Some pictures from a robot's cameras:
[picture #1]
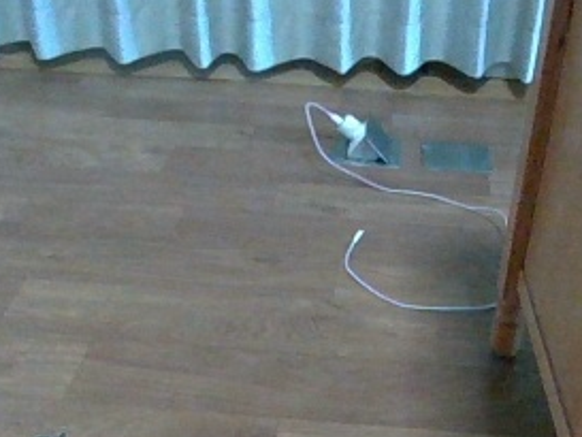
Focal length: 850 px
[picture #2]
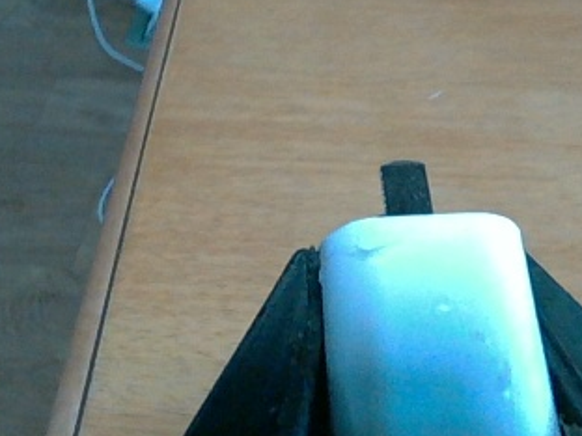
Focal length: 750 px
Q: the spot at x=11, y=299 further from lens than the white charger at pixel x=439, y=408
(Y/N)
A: Y.
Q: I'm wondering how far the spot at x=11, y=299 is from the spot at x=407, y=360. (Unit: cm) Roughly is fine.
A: 82
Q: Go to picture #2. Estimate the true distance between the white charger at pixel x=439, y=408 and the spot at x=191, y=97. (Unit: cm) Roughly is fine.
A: 21
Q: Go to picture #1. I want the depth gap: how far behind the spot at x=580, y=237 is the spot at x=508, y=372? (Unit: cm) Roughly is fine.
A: 31
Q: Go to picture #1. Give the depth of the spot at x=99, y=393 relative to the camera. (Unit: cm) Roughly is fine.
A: 94
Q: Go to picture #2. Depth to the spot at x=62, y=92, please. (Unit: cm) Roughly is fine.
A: 107
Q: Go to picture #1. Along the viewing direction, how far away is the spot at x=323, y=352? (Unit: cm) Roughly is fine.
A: 101
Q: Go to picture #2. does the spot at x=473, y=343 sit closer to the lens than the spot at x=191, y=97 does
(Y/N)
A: Y.
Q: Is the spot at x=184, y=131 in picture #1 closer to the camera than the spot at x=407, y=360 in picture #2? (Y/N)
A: N.
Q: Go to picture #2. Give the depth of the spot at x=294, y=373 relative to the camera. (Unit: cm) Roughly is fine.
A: 8
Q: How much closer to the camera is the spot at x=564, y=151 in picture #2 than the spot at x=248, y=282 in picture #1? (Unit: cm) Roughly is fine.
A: 89
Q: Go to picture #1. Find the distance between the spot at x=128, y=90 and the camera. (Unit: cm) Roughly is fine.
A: 181
